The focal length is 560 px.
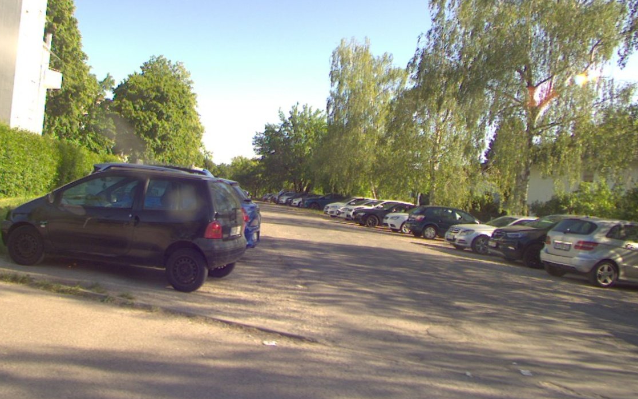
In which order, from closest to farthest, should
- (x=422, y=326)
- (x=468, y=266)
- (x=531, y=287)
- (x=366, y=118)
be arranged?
(x=422, y=326) < (x=531, y=287) < (x=468, y=266) < (x=366, y=118)

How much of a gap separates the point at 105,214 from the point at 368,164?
40125mm

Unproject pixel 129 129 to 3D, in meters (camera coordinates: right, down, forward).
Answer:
(-23.50, -8.44, 67.83)

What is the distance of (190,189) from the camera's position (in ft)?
23.7

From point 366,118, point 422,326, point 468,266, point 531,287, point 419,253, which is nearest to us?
point 422,326

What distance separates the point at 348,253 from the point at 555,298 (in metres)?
4.74

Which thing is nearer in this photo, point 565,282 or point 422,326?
point 422,326

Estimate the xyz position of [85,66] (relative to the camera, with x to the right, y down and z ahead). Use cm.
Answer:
(-2597, -1424, 6021)

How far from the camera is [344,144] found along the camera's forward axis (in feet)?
144

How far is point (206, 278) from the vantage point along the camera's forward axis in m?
6.96

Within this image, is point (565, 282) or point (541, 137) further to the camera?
point (541, 137)

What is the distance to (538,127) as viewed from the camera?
26.2m

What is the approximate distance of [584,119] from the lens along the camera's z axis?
25.9 m

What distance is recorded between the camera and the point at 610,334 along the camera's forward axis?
771 cm

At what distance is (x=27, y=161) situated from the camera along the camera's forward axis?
19.0 meters

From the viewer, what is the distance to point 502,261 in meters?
17.7

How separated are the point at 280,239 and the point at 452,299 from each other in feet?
23.7

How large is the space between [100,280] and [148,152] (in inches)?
2327

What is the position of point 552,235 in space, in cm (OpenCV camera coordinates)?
(584, 88, 1510)

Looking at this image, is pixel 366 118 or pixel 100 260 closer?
pixel 100 260

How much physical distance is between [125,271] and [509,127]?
855 inches

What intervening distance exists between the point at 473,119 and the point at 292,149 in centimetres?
4201

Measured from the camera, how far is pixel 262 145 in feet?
237
